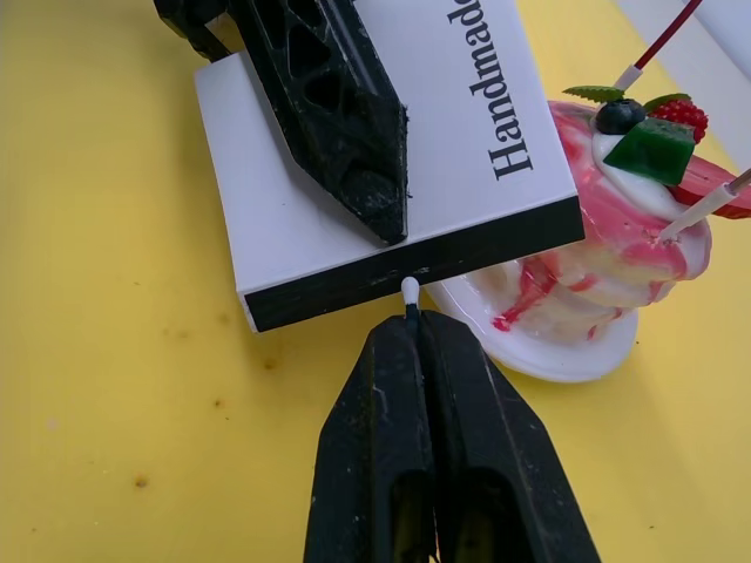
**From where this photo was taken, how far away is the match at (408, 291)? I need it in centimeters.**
~11.0 centimeters.

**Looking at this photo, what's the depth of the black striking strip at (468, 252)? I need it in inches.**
~4.2 inches.

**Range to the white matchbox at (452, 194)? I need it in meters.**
~0.106 meters.

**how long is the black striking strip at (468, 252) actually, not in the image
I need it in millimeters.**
~80 millimeters.

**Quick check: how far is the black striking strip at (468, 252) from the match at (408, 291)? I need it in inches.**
~0.7 inches.

